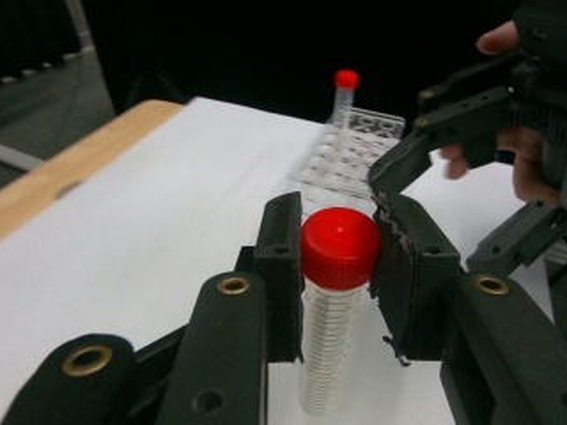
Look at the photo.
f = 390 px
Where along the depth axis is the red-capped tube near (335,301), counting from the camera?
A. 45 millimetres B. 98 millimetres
B

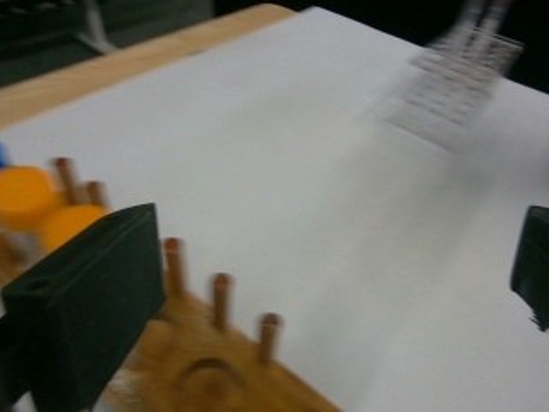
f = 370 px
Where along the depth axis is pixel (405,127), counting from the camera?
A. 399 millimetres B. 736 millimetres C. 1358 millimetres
A

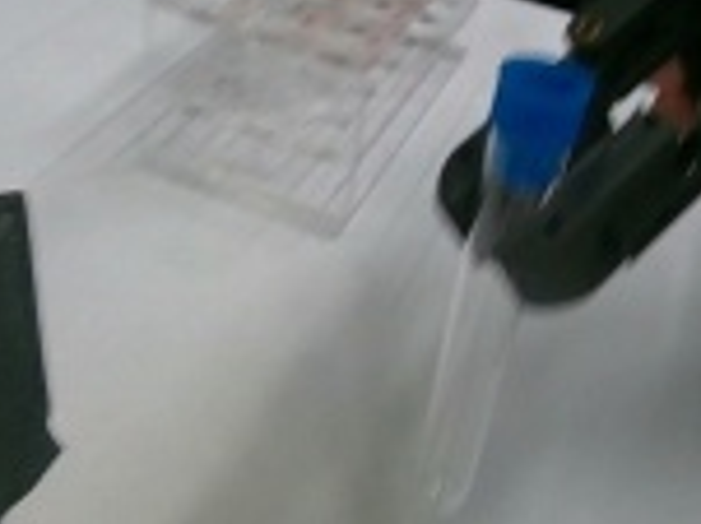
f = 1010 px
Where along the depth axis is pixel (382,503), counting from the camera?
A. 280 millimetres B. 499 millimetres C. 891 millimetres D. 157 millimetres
A

